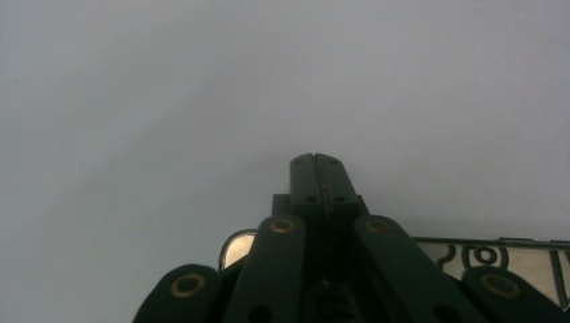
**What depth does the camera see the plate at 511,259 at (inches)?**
3.5 in or so.

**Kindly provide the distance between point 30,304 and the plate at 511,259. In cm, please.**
16.4 cm or so.

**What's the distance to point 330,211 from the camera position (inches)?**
3.0 in from the camera.

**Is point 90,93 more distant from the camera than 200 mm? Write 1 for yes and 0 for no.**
0

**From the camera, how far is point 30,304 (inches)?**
The depth is 4.2 in.

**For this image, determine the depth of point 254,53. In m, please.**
Somewhere near 0.129 m.

